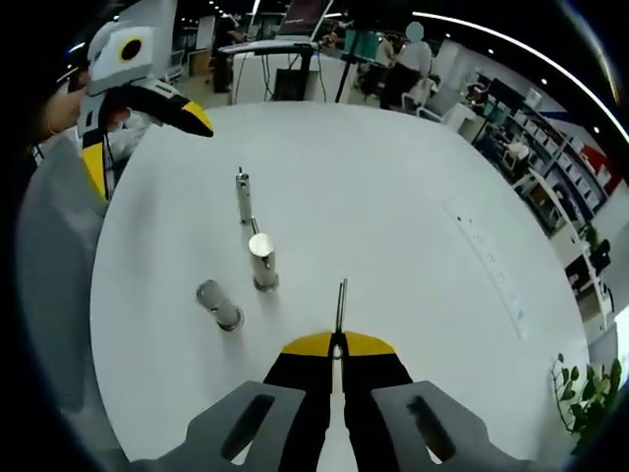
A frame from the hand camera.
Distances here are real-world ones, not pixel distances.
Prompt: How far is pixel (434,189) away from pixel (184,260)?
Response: 42.3 cm.

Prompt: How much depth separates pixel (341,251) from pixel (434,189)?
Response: 12.9 cm.

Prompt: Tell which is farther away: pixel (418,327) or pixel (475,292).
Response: Pixel (475,292).

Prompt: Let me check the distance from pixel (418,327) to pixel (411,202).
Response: 20.1 cm.

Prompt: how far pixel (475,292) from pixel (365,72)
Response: 412.0 cm.

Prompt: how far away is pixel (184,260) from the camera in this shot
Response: 18.3 cm.

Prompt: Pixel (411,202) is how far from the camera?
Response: 31.6 cm.

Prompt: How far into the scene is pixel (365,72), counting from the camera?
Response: 285.4 cm.

